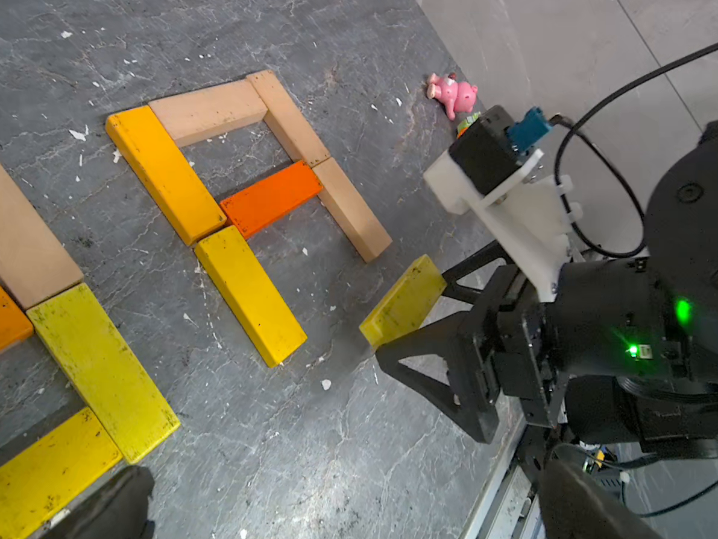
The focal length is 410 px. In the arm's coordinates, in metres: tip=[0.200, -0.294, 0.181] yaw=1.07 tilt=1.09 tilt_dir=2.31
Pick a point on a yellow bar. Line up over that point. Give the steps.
Yellow bar: at (251, 295)
Where the gripper would land: (184, 506)
Error right in the picture ≈ 0.016 m
Error up in the picture ≈ 0.114 m
Picture right, in the arm's axes = (cos(yaw), sin(yaw)) = (cos(1.07), sin(1.07)) = (0.480, 0.877)
Picture up, in the arm's axes = (-sin(yaw), cos(yaw)) = (-0.877, 0.480)
Move = error right * picture right + error up * picture up = 0.016 * (0.480, 0.877) + 0.114 * (-0.877, 0.480) = (-0.092, 0.069) m
Goal = tip + move = (0.200, -0.294) + (-0.092, 0.069) = (0.108, -0.225) m
Length of the move = sqrt((-0.092)^2 + 0.069^2) = 0.115 m
Already lined up (within 0.02 m)? 0.115 >= 0.02, so no
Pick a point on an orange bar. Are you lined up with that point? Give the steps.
Orange bar: at (270, 197)
Where the gripper would land: (184, 506)
Error right in the picture ≈ 0.021 m
Error up in the picture ≈ 0.191 m
Picture right, in the arm's axes = (cos(yaw), sin(yaw)) = (cos(1.07), sin(1.07)) = (0.480, 0.877)
Picture up, in the arm's axes = (-sin(yaw), cos(yaw)) = (-0.877, 0.480)
Move = error right * picture right + error up * picture up = 0.021 * (0.480, 0.877) + 0.191 * (-0.877, 0.480) = (-0.157, 0.110) m
Goal = tip + move = (0.200, -0.294) + (-0.157, 0.110) = (0.043, -0.184) m
Length of the move = sqrt((-0.157)^2 + 0.110^2) = 0.192 m
Lined up (within 0.02 m)? 0.192 >= 0.02, so no
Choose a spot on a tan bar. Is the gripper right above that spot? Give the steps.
Tan bar: at (210, 110)
Where the gripper would land: (184, 506)
Error right in the picture ≈ -0.035 m (measured in the arm's xy plane; from this camera angle, the point appears right of the landing spot)
Error up in the picture ≈ 0.242 m
Picture right, in the arm's axes = (cos(yaw), sin(yaw)) = (cos(1.07), sin(1.07)) = (0.480, 0.877)
Picture up, in the arm's axes = (-sin(yaw), cos(yaw)) = (-0.877, 0.480)
Move = error right * picture right + error up * picture up = -0.035 * (0.480, 0.877) + 0.242 * (-0.877, 0.480) = (-0.229, 0.085) m
Goal = tip + move = (0.200, -0.294) + (-0.229, 0.085) = (-0.029, -0.209) m
Length of the move = sqrt((-0.229)^2 + 0.085^2) = 0.244 m
Lined up (within 0.02 m)? 0.244 >= 0.02, so no
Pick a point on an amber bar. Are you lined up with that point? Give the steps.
Amber bar: at (165, 173)
Where the gripper would land: (184, 506)
Error right in the picture ≈ -0.052 m
Error up in the picture ≈ 0.177 m
Picture right, in the arm's axes = (cos(yaw), sin(yaw)) = (cos(1.07), sin(1.07)) = (0.480, 0.877)
Picture up, in the arm's axes = (-sin(yaw), cos(yaw)) = (-0.877, 0.480)
Move = error right * picture right + error up * picture up = -0.052 * (0.480, 0.877) + 0.177 * (-0.877, 0.480) = (-0.180, 0.039) m
Goal = tip + move = (0.200, -0.294) + (-0.180, 0.039) = (0.020, -0.255) m
Length of the move = sqrt((-0.180)^2 + 0.039^2) = 0.184 m
Lined up (within 0.02 m)? 0.184 >= 0.02, so no
